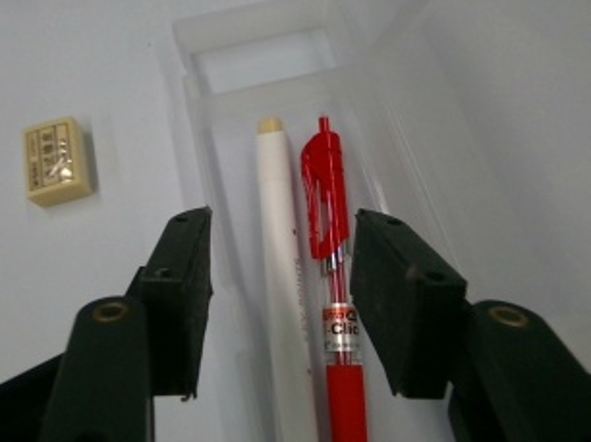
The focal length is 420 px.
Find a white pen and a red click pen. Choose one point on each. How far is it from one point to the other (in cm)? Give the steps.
White pen: at (277, 211), depth ~ 15.5 cm
Red click pen: at (327, 201), depth ~ 15.3 cm
Gap in the image plane ~ 1.8 cm
Depth gap = 15.5 - 15.3 = 0.2 cm
Straight-line distance = sqrt(gap in the image plane**2 + depth gap**2) = sqrt(1.8**2 + 0.2**2) = 1.8 cm
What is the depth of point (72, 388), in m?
0.053
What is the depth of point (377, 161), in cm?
17.0
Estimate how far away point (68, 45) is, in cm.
20.5
